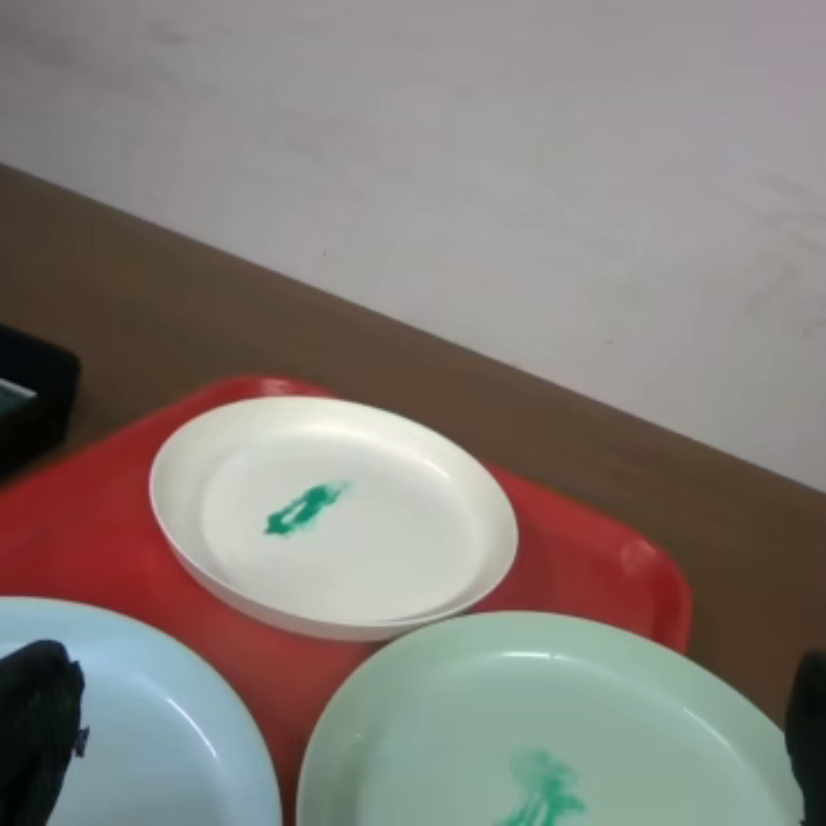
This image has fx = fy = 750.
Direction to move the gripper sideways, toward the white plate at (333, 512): left.
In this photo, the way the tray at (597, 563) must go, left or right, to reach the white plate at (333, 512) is left.
